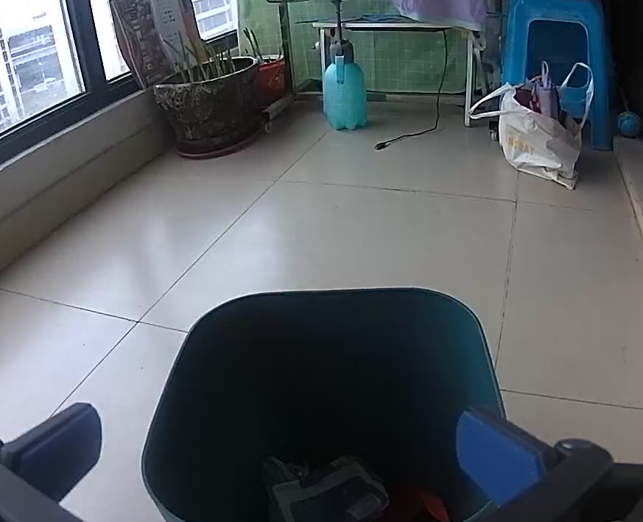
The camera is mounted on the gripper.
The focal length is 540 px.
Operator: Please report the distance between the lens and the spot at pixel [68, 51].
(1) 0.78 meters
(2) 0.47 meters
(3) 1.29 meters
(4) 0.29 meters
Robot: 3
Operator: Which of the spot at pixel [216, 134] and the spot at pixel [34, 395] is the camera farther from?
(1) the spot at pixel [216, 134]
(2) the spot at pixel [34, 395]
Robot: 1
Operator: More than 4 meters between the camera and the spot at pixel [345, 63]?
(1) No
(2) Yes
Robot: 1
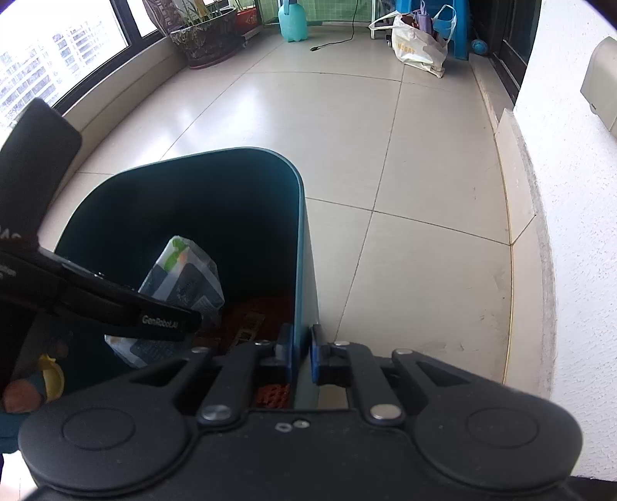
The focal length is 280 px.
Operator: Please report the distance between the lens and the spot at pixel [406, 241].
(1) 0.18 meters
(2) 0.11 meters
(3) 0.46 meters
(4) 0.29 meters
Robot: 3
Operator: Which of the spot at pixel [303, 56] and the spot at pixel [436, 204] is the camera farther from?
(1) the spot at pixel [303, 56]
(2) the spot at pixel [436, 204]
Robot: 1
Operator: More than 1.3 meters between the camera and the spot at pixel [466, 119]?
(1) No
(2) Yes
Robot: 1
